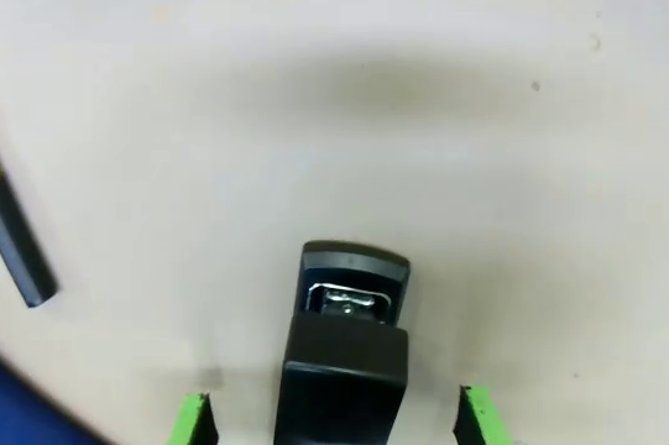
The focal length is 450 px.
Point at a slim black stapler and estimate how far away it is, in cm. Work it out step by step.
Location: (338, 380)
Opposite edges: (278, 396), (397, 411)
Apparent size = sqrt((397 - 278)**2 + (411 - 396)**2) = 120 px
Real size ~ 3.1 cm
Distance = focal length * real size / apparent size = 450 * 3.1 / 120 = 11.6 cm
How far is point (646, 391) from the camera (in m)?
0.148
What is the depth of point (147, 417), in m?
0.171
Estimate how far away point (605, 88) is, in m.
0.108
